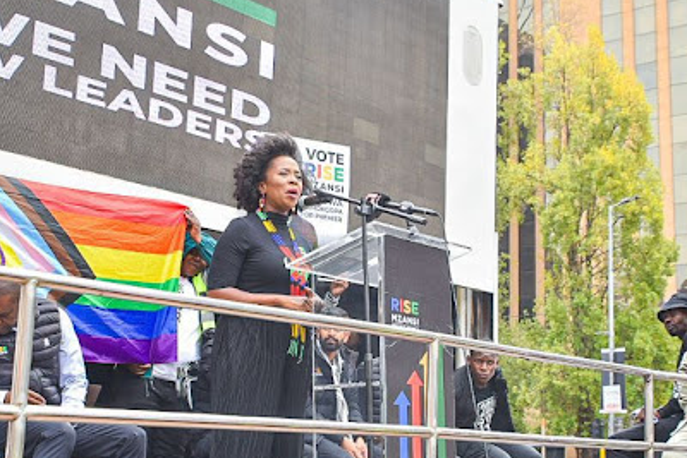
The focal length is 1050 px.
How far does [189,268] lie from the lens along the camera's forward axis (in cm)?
804

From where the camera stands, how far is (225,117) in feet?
32.3

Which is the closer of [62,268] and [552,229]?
[62,268]

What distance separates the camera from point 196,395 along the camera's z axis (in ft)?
21.2

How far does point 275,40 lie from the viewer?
10.5 m

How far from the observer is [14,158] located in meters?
7.95

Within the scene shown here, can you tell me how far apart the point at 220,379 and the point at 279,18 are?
6931 mm

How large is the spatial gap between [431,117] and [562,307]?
1450 centimetres

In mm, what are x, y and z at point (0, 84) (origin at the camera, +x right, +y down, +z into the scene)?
(-2642, -1113, 7939)

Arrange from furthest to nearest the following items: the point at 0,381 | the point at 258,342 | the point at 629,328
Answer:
the point at 629,328 > the point at 0,381 > the point at 258,342

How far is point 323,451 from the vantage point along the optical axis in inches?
154

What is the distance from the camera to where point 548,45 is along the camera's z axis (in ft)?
94.9

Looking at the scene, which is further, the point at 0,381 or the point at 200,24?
the point at 200,24

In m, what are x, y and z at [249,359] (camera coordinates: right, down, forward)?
(-0.37, 0.52, 4.15)

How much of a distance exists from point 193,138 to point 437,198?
11.9 ft

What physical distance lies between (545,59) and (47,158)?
20.8m

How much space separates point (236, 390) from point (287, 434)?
287 millimetres

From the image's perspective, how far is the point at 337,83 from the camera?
36.5 ft

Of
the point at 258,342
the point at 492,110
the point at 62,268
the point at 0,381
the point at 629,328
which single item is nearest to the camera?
the point at 258,342

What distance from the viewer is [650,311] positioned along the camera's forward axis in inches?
997

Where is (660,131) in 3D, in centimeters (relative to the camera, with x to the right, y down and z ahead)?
(1303, -404, 4428)

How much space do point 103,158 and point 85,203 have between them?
3.22ft
